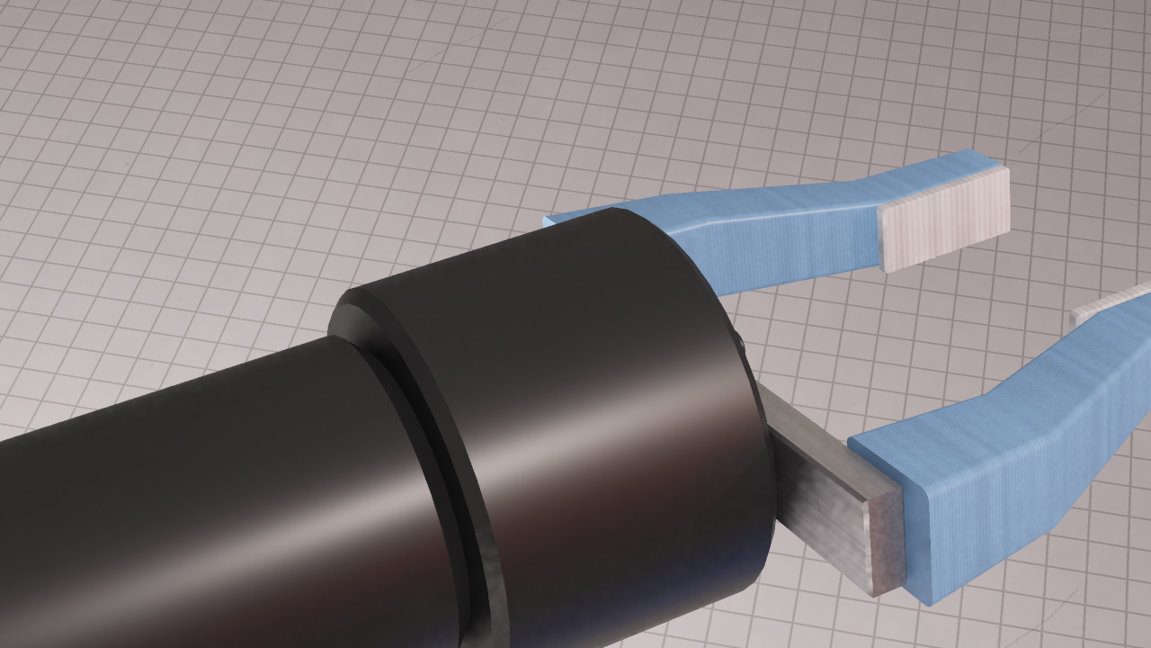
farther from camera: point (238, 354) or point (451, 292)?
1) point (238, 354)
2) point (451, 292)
1
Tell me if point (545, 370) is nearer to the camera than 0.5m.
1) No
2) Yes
2
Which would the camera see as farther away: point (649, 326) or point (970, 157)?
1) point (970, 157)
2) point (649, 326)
1
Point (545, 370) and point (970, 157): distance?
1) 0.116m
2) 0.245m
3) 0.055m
1
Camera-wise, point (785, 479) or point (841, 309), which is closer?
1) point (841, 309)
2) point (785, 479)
2
